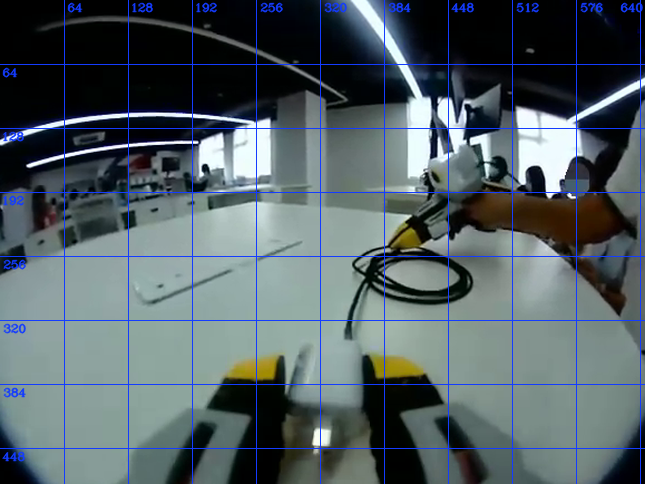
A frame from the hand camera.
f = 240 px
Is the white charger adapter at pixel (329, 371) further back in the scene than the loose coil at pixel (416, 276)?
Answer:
nope
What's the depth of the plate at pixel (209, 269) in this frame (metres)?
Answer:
0.308
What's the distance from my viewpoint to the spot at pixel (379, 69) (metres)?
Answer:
3.115
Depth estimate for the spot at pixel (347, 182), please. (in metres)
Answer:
5.036
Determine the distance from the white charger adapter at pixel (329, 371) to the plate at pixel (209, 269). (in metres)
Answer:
0.273
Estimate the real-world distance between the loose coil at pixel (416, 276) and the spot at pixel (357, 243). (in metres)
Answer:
0.165
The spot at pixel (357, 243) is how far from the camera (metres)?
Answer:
0.438
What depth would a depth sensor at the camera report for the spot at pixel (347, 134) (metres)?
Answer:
4.812
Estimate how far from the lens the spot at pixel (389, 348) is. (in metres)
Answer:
0.161
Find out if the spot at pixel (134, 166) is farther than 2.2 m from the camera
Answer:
yep
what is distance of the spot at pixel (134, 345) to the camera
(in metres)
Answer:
0.139
